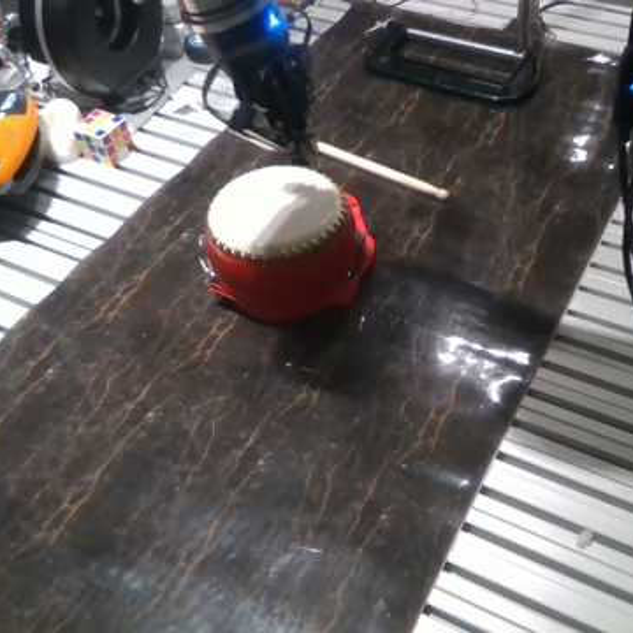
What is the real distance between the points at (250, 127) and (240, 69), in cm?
5.2
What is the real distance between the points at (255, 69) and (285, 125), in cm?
7.7
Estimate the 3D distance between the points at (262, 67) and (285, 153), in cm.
11.4
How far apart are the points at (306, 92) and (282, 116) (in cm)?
5.1
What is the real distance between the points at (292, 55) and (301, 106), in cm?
5.0
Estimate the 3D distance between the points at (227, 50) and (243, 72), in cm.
2.5
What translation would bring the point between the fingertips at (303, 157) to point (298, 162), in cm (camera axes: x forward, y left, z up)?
-1.8, 0.3, -0.9
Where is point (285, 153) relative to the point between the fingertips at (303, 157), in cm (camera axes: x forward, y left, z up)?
-2.3, 1.5, -0.1
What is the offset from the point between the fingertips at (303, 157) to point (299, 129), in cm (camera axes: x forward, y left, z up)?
-2.4, 0.1, 2.4
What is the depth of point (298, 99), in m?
0.801
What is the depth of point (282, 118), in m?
0.788
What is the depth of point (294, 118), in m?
0.822
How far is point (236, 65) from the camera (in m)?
0.730
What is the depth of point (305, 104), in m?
0.826
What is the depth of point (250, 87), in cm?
74.7
